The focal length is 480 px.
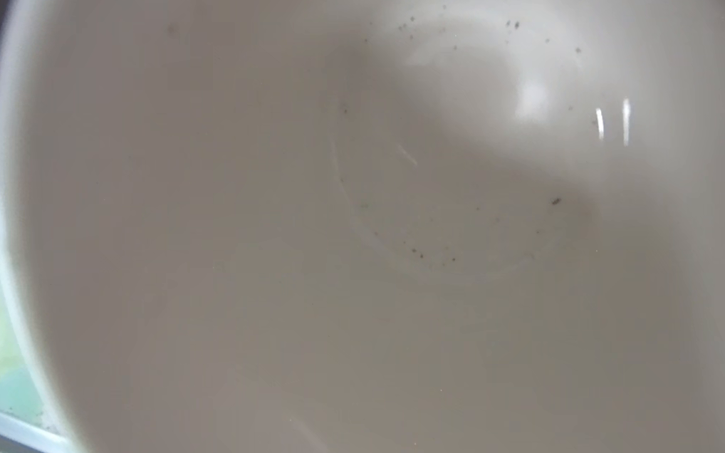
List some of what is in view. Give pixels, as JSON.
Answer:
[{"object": "pale cup", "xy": [461, 169]}]

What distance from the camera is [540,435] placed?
0.08 m

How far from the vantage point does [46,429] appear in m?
0.19

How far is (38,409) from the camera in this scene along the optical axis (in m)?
0.19

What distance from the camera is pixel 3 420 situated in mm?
196

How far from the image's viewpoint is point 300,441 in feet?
0.25

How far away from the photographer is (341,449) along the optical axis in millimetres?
80

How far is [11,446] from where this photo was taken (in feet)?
0.65
